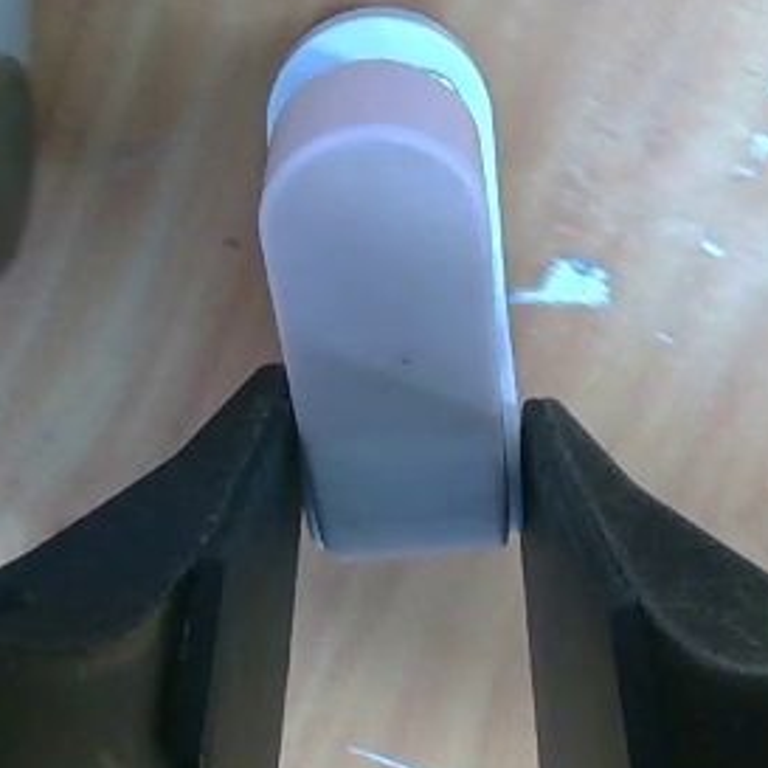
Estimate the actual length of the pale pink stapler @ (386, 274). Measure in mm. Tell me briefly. Taking its longest dimension, the pale pink stapler @ (386, 274) measures about 61 millimeters.
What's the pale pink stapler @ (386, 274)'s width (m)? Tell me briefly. The physical width of the pale pink stapler @ (386, 274) comes out to 0.02 meters.
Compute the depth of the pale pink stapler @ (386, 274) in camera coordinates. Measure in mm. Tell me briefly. The z-distance from the camera to the pale pink stapler @ (386, 274) is 104 millimeters.
